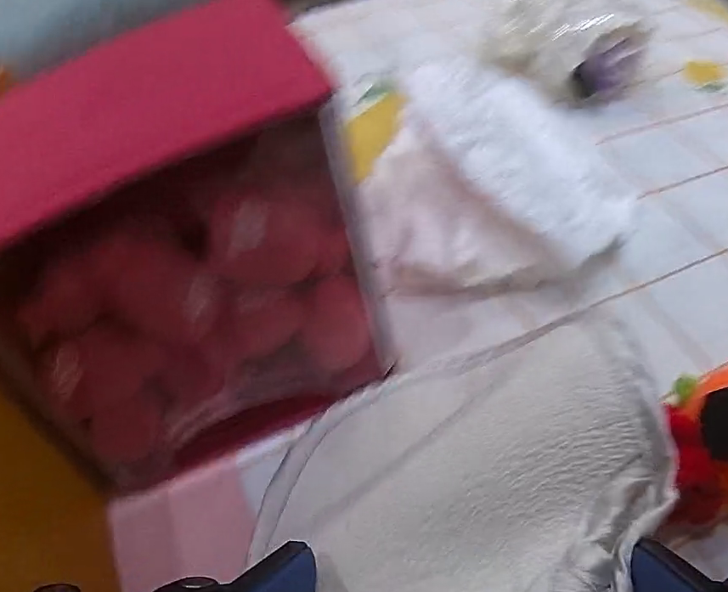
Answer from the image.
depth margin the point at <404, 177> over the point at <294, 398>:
5cm
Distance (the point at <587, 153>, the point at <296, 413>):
18cm
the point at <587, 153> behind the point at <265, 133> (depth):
13cm
